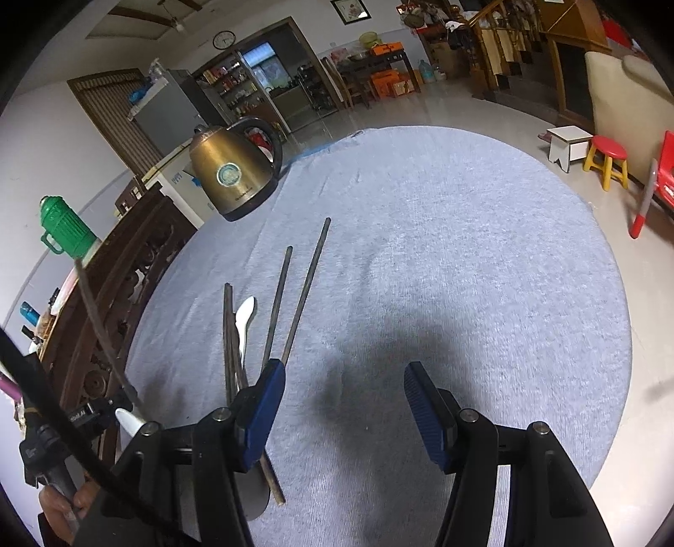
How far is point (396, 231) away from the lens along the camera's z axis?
0.946ft

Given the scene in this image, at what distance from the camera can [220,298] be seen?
373mm

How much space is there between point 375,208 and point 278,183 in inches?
13.14

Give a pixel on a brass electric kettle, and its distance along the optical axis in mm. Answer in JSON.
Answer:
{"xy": [234, 177], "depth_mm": 467}

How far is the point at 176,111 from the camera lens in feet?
5.728

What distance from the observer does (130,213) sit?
22.33 inches

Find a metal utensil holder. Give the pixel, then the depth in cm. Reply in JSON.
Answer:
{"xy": [257, 492], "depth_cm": 16.2}

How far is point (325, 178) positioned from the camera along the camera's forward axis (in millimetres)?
461

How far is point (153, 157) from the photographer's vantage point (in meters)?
1.899

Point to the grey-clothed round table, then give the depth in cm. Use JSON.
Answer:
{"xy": [464, 253], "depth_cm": 23.4}

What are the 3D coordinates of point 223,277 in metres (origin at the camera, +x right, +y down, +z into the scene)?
(-0.198, -0.034, 0.405)

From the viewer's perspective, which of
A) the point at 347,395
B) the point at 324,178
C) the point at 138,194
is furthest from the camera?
the point at 138,194

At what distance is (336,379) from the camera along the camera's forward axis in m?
0.216

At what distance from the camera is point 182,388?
29.5cm

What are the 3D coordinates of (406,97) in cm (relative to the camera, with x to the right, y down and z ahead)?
(92.1, -282.1, 276.0)

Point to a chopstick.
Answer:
[101,328]

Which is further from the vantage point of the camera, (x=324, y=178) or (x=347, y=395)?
(x=324, y=178)

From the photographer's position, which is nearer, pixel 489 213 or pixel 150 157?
pixel 489 213

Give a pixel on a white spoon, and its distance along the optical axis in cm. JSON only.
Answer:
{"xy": [244, 320], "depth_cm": 30.3}

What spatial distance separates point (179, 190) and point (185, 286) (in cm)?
138.0

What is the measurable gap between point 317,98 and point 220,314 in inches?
196.17

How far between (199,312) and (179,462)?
36.8cm
